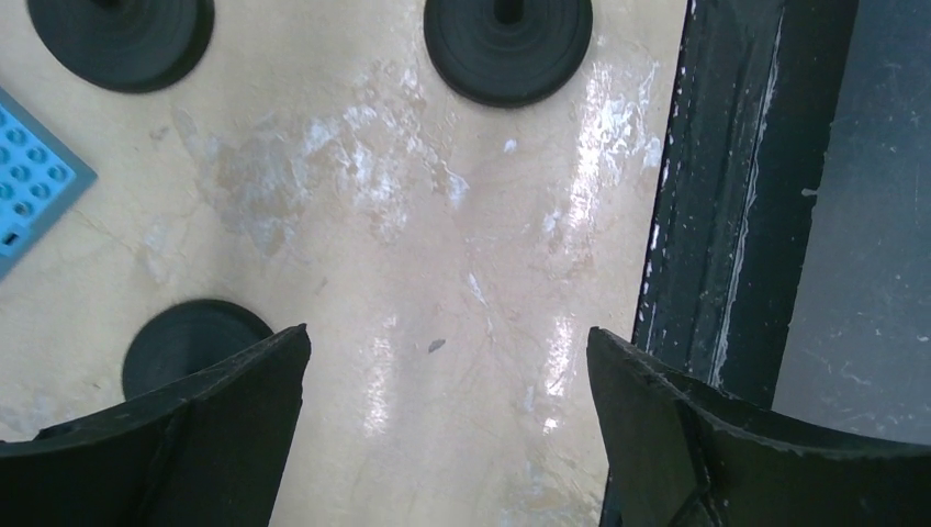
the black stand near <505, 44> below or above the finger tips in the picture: Above
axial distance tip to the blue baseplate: 162 millimeters
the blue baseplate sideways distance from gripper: Left 265 millimeters
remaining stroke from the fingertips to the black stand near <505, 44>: 233 millimeters
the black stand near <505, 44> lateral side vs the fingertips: Right
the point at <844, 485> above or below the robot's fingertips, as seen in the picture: Below
